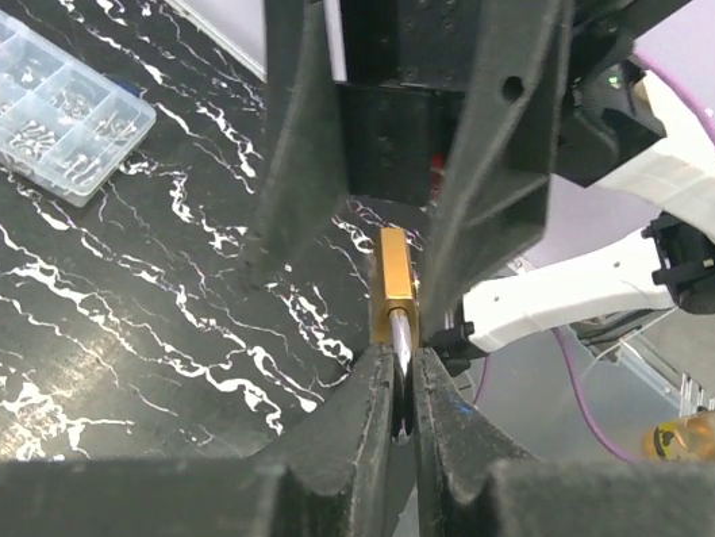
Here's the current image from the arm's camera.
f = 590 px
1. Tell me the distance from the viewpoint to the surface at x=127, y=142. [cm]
It's roughly 64 cm from the lens.
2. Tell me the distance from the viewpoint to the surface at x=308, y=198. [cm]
It's roughly 23 cm from the lens.
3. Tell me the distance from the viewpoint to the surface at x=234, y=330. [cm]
It's roughly 64 cm from the lens.
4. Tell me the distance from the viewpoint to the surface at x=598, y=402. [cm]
It's roughly 84 cm from the lens.
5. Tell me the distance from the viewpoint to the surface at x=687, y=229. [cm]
It's roughly 47 cm from the lens.
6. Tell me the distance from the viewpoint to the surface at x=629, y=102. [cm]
It's roughly 30 cm from the lens.
